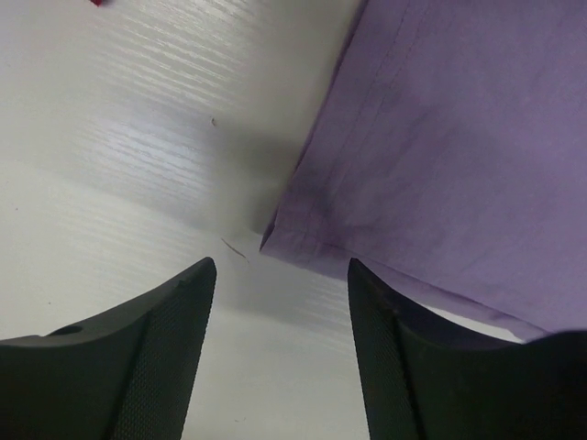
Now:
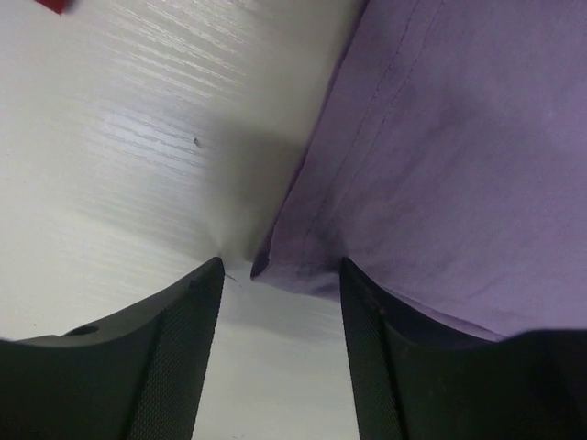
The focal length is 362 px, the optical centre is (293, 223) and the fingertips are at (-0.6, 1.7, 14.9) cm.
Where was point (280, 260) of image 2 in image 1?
[288, 233]
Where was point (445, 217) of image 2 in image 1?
[437, 195]
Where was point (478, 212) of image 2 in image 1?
[466, 189]
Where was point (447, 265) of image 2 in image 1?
[440, 241]
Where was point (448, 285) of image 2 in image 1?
[442, 261]
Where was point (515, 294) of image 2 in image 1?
[502, 268]
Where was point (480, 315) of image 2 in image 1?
[470, 288]
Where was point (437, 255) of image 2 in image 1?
[431, 231]
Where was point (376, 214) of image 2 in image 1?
[376, 191]
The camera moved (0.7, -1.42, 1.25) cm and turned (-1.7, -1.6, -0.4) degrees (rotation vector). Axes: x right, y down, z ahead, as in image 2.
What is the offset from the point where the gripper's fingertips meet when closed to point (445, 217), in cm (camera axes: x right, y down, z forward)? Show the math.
Same point in image 1: (437, 195)
Lens distortion: small
Without the rotation = (437, 195) rotated by (1.7, 1.6, 0.4) degrees = (449, 185)
Parallax in y = 185 - 217 = -32 px
Pixels from centre = 185 - 223 = -38 px
Depth = (focal length * move down - pixels from centre * move ahead) / parallax = (362 * (-1.42) - (-38) * 1.25) / (-32) = (-514.04 - (-47.5)) / (-32) = -466.54 / (-32) = 14.6 cm
Right of the camera = (x - centre x) * depth / focal length = (445 - 293) * 14.6 / 362 = 6.1 cm
Down from the camera = (y - centre y) * depth / focal length = (217 - 223) * 14.6 / 362 = -0.2 cm
From the fingertips = (right, down, depth) - fingertips = (6.1, -0.2, 14.6) - (-0.6, 1.7, 14.9) = (6.7, -1.9, -0.3) cm
Would the fingertips close on that exact spot? no
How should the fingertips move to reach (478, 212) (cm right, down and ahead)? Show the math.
Same point in image 1: (466, 189)
Lens distortion: small
Without the rotation = (466, 189) rotated by (1.7, 1.6, 0.4) degrees = (479, 179)
Parallax in y = 179 - 212 = -33 px
Pixels from centre = 179 - 223 = -44 px
Depth = (focal length * move down - pixels from centre * move ahead) / parallax = (362 * (-1.42) - (-44) * 1.25) / (-33) = (-514.04 - (-55)) / (-33) = -459.04 / (-33) = 13.9 cm
Right of the camera = (x - centre x) * depth / focal length = (478 - 293) * 13.9 / 362 = 7.1 cm
Down from the camera = (y - centre y) * depth / focal length = (212 - 223) * 13.9 / 362 = -0.4 cm
From the fingertips = (right, down, depth) - fingertips = (7.1, -0.4, 13.9) - (-0.6, 1.7, 14.9) = (7.7, -2.1, -1.0) cm
Would the fingertips close on that exact spot? no
